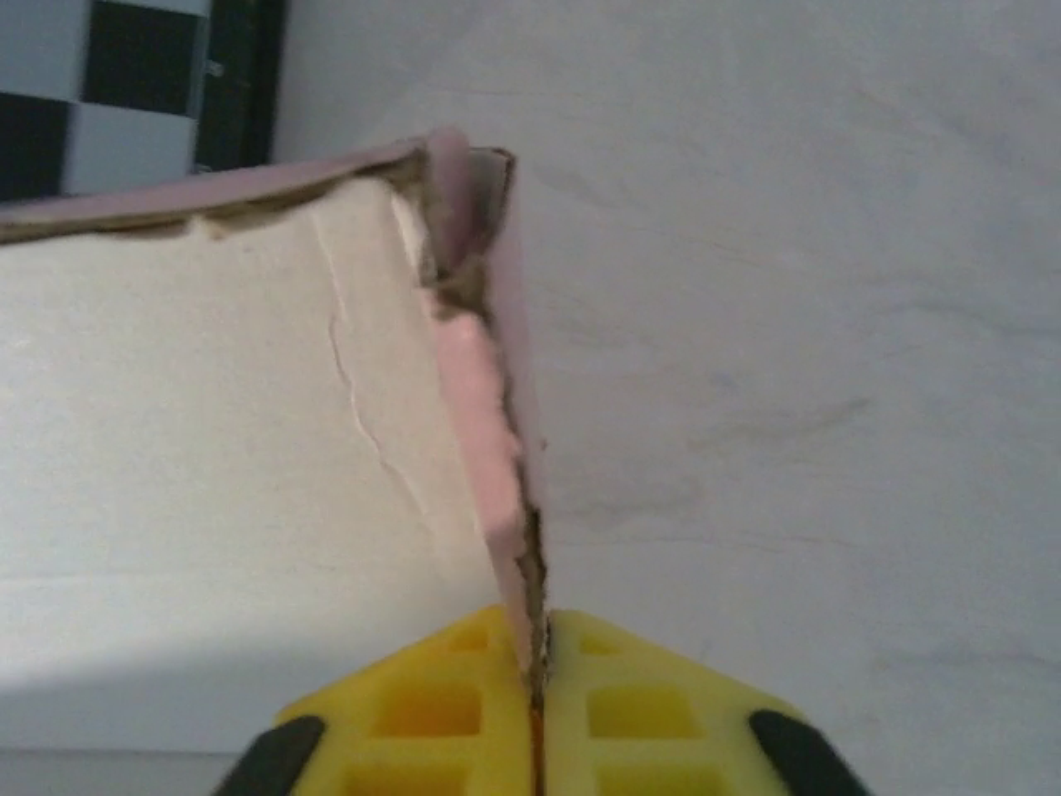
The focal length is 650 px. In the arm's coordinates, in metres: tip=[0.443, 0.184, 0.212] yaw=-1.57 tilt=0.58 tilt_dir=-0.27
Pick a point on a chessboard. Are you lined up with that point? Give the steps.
Chessboard: pixel (130, 92)
Where the gripper would land: (453, 527)
Error right in the image ≈ -0.120 m
Error up in the image ≈ 0.164 m
Image right, in the arm's axes = (cos(yaw), sin(yaw)) = (cos(-1.57), sin(-1.57)) = (0.001, -1.000)
Image up, in the arm's axes = (-sin(yaw), cos(yaw)) = (1.000, 0.001)
Move = error right × image right + error up × image up = -0.120 × (0.001, -1.000) + 0.164 × (1.000, 0.001) = (0.164, 0.120) m
Target = tip + move = (0.443, 0.184) + (0.164, 0.120) = (0.607, 0.304) m
Distance to move = √(0.164² + 0.120²) = 0.203 m
Lined up (within 0.02 m)? 0.203 ≥ 0.02, so no
